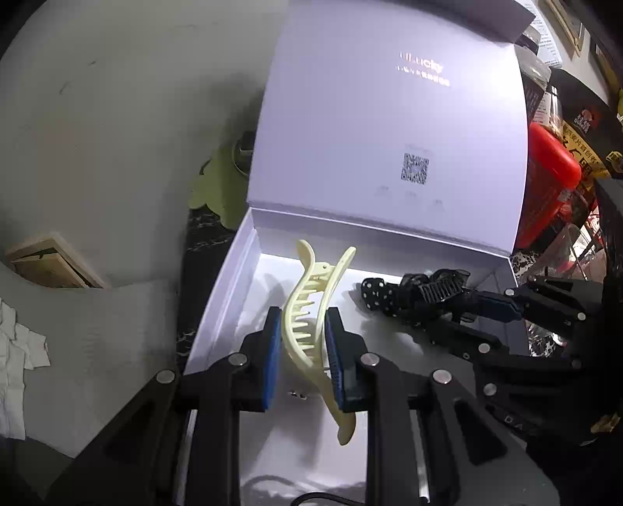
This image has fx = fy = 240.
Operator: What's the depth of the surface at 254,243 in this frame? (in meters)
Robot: From the lens, the surface at 254,243 is about 0.185m away.
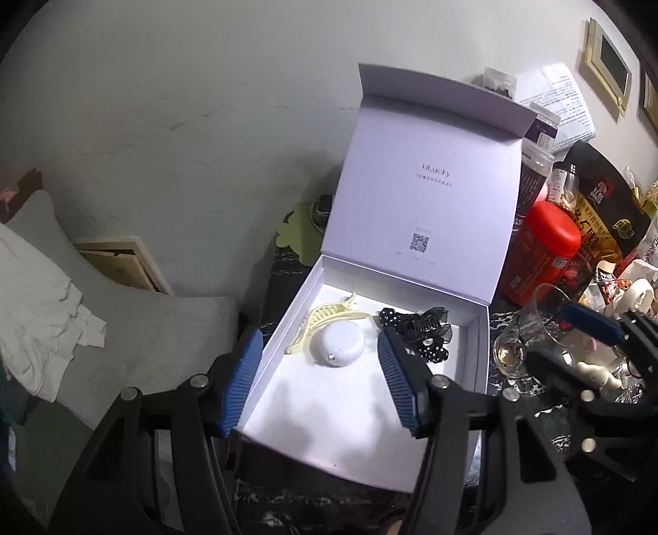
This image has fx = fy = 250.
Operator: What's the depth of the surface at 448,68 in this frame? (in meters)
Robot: From the lens, the surface at 448,68 is about 0.276m away.
